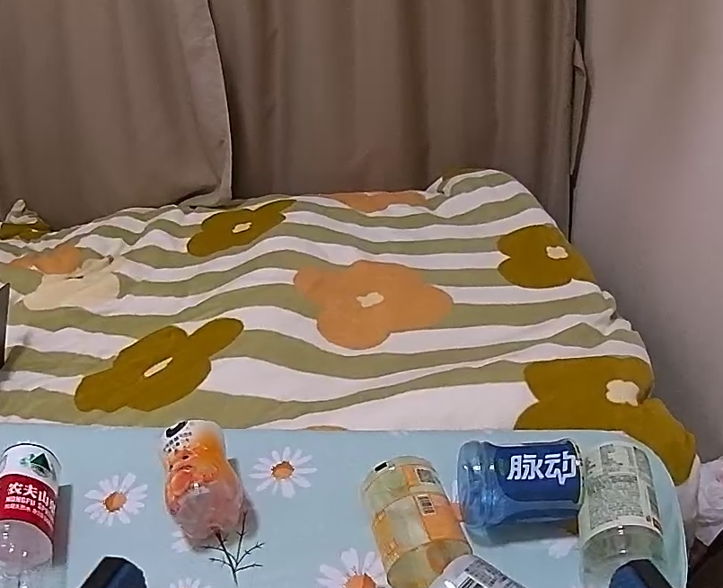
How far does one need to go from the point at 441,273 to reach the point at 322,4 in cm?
84.8

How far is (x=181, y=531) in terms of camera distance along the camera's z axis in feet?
1.292

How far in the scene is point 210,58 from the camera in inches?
51.74

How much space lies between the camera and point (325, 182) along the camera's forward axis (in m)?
1.632

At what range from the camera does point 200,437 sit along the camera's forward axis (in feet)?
1.355

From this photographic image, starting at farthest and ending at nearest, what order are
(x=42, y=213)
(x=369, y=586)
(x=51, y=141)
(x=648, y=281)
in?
(x=42, y=213)
(x=51, y=141)
(x=648, y=281)
(x=369, y=586)

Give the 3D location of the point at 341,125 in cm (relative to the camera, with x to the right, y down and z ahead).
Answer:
(-5.7, -49.2, 155.3)

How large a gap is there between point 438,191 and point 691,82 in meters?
0.826

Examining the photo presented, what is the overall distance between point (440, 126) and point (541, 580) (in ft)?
4.745

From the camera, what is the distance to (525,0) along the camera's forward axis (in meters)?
1.324

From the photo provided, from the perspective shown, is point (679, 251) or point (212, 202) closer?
point (679, 251)

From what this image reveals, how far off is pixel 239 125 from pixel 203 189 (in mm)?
208

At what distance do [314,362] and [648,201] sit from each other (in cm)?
78.6

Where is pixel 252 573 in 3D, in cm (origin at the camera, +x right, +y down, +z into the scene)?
(-8.1, 19.9, 35.9)

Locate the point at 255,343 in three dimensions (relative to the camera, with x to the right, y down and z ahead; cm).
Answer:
(-17.0, 7.6, 87.7)

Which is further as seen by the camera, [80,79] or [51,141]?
[51,141]

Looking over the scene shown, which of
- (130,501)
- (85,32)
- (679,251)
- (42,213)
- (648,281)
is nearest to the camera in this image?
(130,501)

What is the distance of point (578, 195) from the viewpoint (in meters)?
1.480

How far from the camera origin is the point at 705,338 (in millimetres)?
858

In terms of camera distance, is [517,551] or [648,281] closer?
[517,551]

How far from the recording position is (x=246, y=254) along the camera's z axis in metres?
1.179

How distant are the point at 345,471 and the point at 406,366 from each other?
40.7 centimetres

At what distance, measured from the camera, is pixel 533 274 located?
1060 mm
